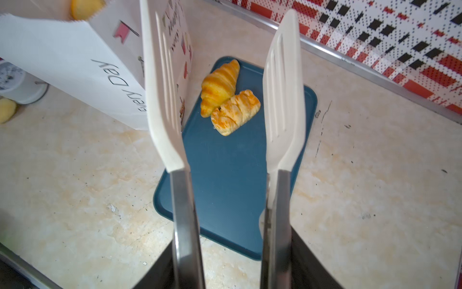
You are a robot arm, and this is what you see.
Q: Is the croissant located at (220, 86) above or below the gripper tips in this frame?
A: above
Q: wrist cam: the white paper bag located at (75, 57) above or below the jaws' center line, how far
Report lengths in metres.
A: up 0.085 m
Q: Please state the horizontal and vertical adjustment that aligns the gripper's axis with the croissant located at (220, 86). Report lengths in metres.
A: left 0.025 m, up 0.029 m
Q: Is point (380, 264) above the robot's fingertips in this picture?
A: no
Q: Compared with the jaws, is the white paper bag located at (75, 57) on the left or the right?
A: left
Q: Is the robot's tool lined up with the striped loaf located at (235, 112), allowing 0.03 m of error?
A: yes
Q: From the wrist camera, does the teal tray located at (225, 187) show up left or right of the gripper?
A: left
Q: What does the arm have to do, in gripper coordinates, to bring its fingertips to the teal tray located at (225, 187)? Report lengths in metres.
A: left 0.016 m, down 0.154 m, forward 0.210 m
